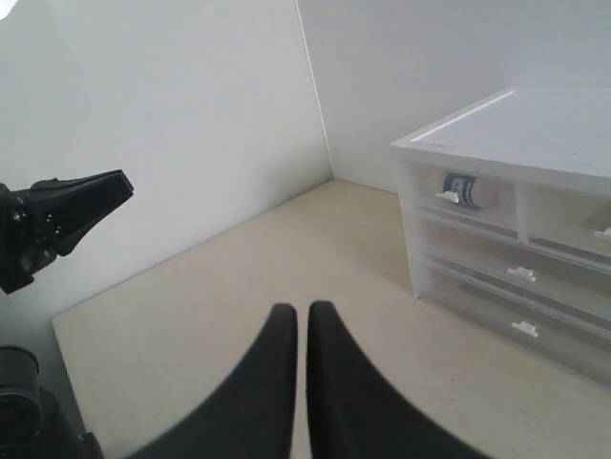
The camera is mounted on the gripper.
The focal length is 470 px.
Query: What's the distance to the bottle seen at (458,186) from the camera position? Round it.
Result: 22 inches
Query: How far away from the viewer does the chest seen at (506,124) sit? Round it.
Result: 23 inches
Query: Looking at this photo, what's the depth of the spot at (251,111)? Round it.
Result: 42 inches
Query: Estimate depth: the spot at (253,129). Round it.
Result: 42 inches
